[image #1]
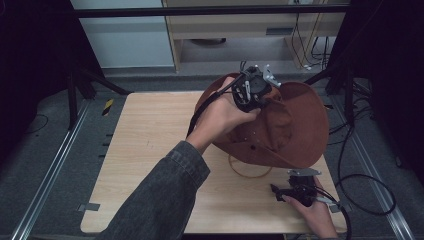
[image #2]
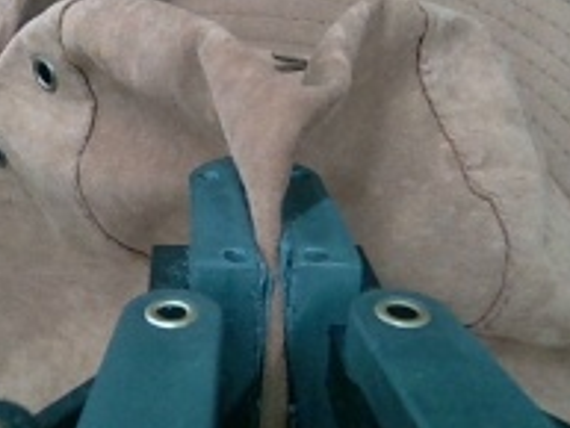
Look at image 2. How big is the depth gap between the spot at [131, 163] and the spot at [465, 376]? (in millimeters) 65
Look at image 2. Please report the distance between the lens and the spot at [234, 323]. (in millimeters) 83
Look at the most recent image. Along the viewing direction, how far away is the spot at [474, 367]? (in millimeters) 67
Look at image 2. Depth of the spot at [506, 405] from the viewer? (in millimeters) 63
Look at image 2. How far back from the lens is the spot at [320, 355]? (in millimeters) 86
